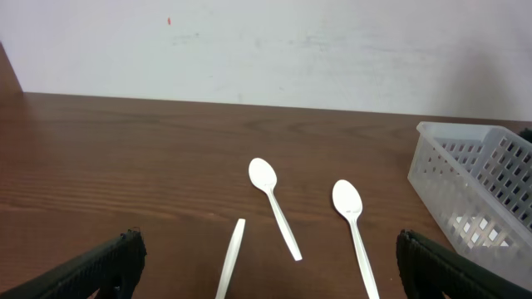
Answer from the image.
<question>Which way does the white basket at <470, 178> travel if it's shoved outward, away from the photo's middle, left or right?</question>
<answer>Right.</answer>
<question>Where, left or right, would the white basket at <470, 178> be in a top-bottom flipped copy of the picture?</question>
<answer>Right.</answer>
